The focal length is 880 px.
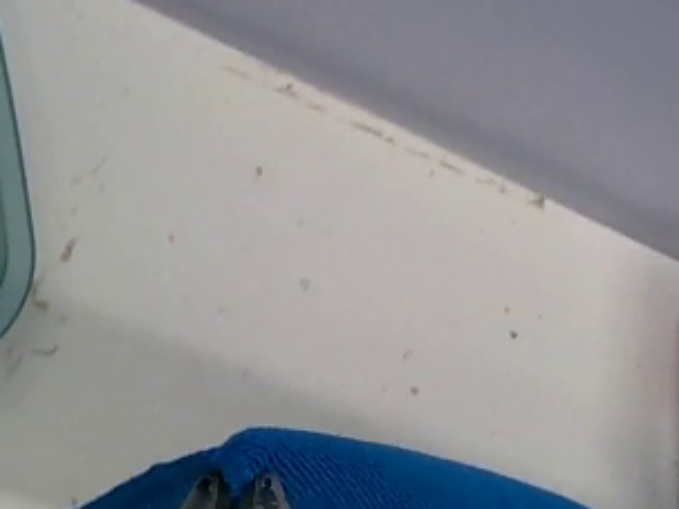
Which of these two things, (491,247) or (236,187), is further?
(491,247)

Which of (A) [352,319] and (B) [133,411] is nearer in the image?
(B) [133,411]

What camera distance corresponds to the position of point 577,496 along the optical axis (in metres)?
0.650

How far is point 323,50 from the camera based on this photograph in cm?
66.4

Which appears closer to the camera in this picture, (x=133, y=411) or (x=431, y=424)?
(x=133, y=411)

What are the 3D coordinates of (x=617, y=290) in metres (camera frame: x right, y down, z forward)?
(0.233, 0.031, 0.749)

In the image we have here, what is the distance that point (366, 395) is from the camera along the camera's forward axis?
598 millimetres

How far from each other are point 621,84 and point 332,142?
21.2cm

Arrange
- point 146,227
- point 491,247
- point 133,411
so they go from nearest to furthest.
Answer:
1. point 133,411
2. point 146,227
3. point 491,247

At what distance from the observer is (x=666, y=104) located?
26.03 inches

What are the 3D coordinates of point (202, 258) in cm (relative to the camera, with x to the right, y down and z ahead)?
(-9.1, 0.4, 58.1)

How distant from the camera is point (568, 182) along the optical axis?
0.751 meters

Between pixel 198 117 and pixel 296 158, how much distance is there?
77mm

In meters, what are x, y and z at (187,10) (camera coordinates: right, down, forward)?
(-0.111, -0.175, 0.644)

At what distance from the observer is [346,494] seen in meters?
0.234

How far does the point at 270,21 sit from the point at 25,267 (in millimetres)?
287

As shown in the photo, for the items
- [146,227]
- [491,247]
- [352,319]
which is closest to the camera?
[146,227]

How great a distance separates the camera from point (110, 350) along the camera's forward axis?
1.732ft

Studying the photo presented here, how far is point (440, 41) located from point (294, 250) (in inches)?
7.14

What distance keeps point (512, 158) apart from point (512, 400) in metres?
0.203

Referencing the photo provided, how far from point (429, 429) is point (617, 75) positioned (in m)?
0.284

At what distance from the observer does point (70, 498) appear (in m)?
0.483

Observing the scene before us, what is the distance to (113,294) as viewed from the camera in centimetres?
54.2
